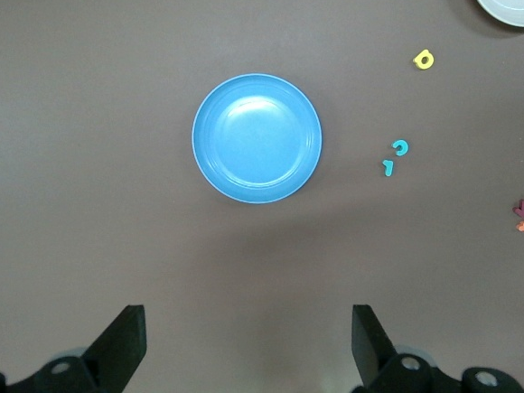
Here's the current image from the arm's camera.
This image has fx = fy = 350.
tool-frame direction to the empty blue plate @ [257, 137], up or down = up
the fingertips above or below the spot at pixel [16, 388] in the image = above
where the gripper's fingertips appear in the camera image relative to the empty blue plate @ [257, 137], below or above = below
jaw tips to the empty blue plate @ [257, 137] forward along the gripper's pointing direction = 40 centimetres
